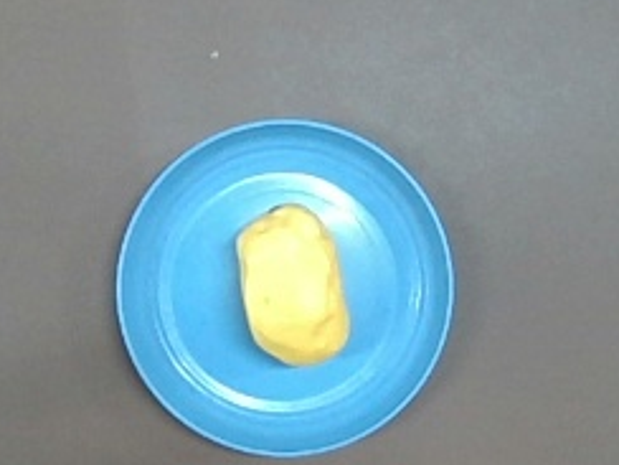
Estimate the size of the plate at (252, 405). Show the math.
Real size ≈ 19.8 cm
Edge pixels: (285, 120), (285, 456)
Size in pixels = 456 - 120 = 336 px
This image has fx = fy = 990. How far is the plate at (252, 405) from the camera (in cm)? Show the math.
Depth = focal length · real size / size in pixels = 990 · 19.8 / 336 = 58.3 cm
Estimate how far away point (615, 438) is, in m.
0.613
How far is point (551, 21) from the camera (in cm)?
58.7
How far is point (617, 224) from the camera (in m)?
0.601
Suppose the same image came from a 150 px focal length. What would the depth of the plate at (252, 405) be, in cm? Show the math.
Depth = focal length · real size / size in pixels = 150 · 19.8 / 336 = 8.8 cm
